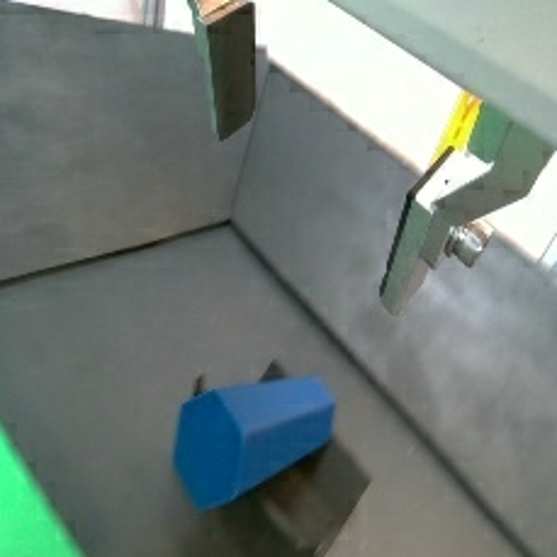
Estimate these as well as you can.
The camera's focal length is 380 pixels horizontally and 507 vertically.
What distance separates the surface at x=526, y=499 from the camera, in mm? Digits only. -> 377
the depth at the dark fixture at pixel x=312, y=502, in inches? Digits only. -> 13
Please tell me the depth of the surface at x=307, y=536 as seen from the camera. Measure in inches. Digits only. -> 12
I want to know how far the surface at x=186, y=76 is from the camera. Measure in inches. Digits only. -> 20
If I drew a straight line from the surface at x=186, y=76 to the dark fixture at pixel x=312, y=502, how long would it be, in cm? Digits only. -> 43
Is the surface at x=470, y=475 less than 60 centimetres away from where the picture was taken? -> Yes
